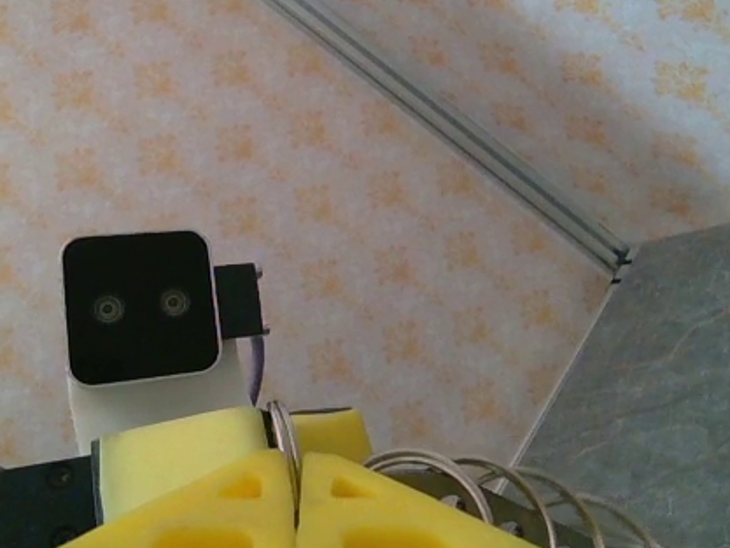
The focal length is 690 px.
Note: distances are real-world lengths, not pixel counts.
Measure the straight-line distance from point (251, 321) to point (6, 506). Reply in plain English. 81 millimetres or so.
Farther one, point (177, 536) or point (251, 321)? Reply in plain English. The farther one is point (251, 321).
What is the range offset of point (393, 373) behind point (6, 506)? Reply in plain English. Close to 680 millimetres.
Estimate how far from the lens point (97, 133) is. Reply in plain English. 763 millimetres from the camera.
